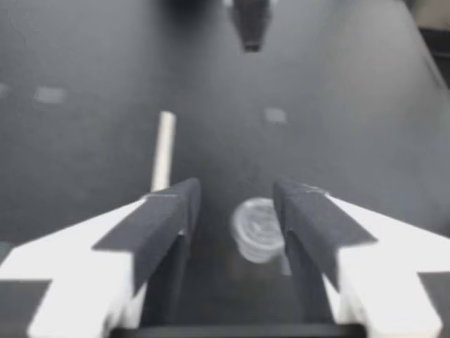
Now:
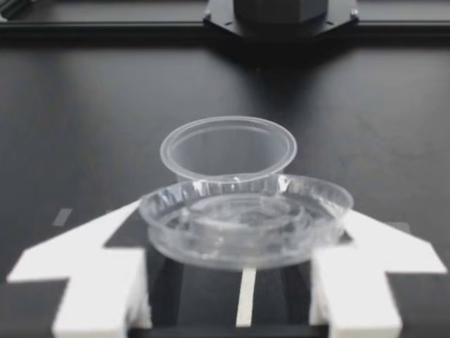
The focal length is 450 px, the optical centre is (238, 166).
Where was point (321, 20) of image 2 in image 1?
out of view
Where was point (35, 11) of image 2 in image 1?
out of view
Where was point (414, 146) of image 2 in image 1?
[288, 55]
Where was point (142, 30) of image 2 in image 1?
out of view
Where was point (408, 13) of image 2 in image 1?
out of view
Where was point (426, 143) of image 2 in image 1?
[297, 53]
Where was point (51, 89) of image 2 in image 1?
out of view
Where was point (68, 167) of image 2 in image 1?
out of view
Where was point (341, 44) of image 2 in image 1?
out of view
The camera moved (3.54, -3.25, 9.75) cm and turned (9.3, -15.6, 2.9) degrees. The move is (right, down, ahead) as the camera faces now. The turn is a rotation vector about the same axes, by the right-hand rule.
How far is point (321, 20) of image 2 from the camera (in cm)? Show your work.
Match in image 1: out of view, so can't triangulate
Depth ≈ 56.2 cm
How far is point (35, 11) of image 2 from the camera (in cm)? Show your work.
Match in image 1: out of view, so can't triangulate
Depth ≈ 69.7 cm
